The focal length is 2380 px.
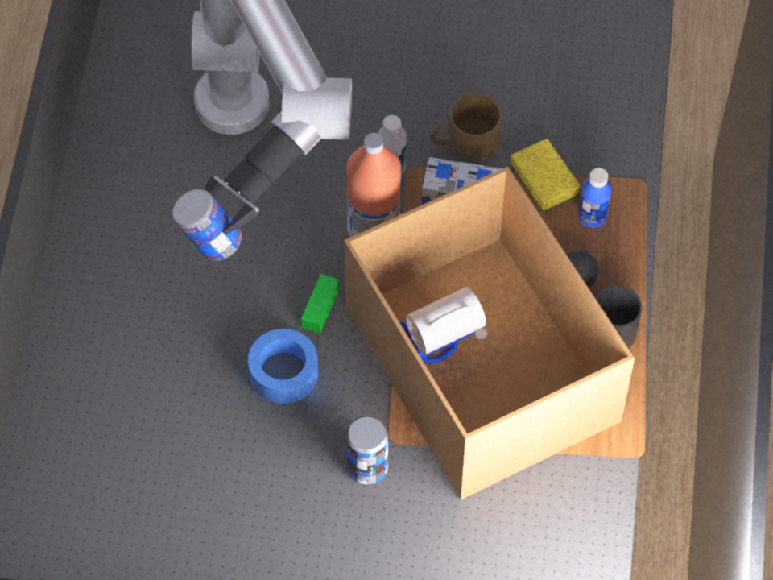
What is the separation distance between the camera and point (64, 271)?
158.52 inches

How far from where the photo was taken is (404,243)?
389.5 centimetres

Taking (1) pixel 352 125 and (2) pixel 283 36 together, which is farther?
(1) pixel 352 125

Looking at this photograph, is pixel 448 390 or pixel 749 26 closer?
pixel 448 390

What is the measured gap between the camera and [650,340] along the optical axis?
4.67 m

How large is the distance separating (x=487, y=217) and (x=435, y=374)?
0.28 meters

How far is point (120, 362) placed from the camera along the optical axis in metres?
3.94

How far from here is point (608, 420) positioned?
3.85 metres

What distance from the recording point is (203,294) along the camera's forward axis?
400.5 centimetres

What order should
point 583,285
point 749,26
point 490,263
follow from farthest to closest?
point 749,26
point 490,263
point 583,285

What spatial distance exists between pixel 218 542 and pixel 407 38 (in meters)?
1.03

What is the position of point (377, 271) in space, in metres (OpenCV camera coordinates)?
(-0.015, -0.030, 3.928)

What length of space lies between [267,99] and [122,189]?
30.1 centimetres

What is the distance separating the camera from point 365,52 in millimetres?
4254

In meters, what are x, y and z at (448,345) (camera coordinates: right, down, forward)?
(0.104, 0.093, 3.952)

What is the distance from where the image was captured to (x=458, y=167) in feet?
13.25

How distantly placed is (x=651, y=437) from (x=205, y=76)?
1123mm
